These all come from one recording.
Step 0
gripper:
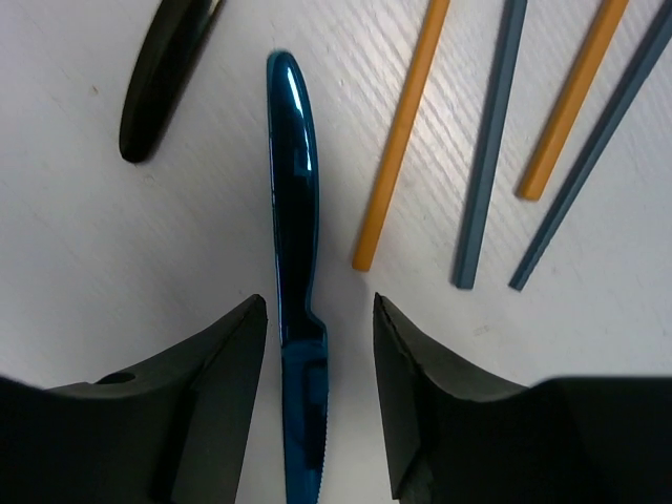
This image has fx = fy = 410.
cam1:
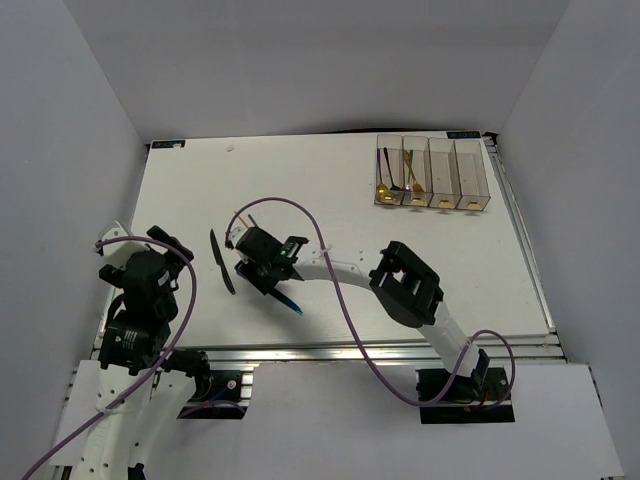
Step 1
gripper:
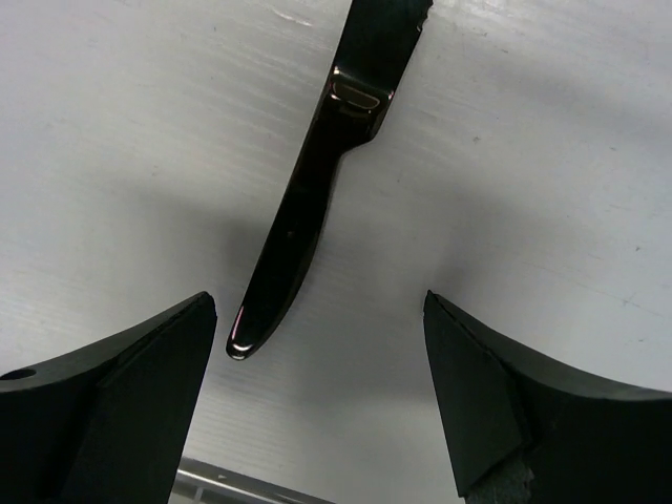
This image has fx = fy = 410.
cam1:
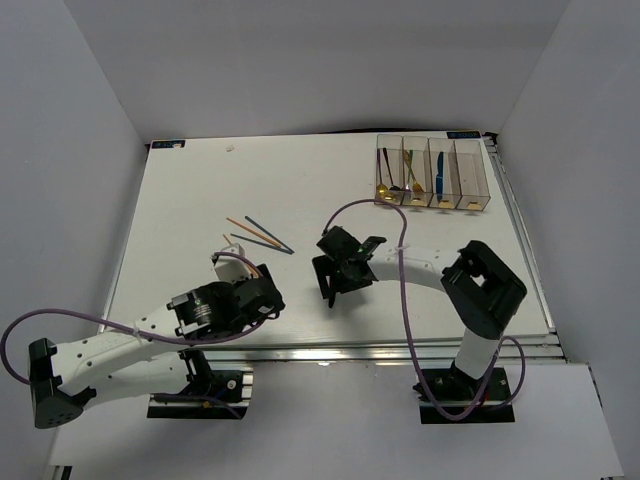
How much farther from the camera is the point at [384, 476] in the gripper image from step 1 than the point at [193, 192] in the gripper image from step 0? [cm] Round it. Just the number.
5

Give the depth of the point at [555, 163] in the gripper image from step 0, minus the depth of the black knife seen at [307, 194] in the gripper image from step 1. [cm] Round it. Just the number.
2

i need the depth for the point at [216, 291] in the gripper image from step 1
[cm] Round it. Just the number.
16

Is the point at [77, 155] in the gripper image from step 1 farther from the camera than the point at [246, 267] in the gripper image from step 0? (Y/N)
N

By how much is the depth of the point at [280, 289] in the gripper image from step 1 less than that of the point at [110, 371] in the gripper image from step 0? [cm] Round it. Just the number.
3

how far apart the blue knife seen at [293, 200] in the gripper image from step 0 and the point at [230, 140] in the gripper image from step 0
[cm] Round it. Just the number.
3

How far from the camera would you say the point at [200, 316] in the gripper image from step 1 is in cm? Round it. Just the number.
13

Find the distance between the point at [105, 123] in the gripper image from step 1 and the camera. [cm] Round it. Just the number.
13

